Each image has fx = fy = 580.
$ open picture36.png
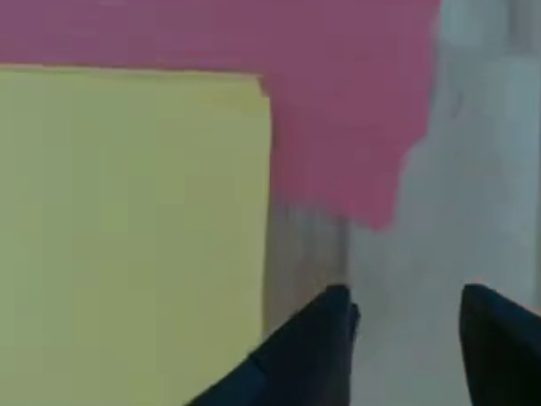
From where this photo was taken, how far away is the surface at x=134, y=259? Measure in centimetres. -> 18.5 cm
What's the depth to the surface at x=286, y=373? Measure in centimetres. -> 7.0 cm
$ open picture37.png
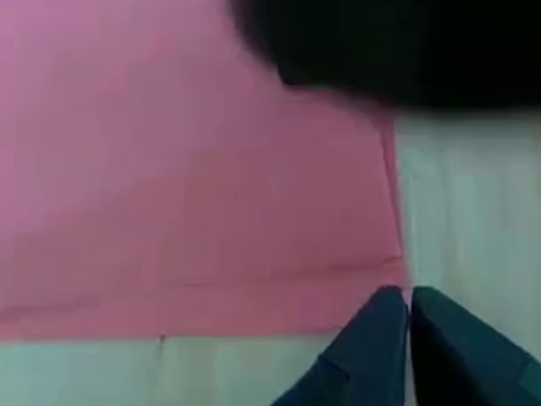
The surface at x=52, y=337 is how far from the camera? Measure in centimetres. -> 12.4 cm
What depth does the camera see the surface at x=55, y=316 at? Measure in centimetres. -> 12.7 cm
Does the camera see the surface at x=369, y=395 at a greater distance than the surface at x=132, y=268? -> nope
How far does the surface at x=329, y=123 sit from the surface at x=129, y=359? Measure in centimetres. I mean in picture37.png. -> 6.8 cm
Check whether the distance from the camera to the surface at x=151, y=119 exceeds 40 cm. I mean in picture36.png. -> nope
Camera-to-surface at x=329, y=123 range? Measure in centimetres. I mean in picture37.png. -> 13.9 cm
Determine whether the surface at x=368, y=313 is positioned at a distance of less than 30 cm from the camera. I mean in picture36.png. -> yep
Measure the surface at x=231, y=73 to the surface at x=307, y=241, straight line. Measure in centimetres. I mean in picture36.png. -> 6.1 cm
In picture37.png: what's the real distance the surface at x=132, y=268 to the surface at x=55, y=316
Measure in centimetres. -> 1.8 cm
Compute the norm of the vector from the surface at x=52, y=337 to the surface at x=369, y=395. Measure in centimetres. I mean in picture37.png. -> 8.2 cm
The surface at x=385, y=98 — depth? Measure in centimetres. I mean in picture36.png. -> 19.7 cm
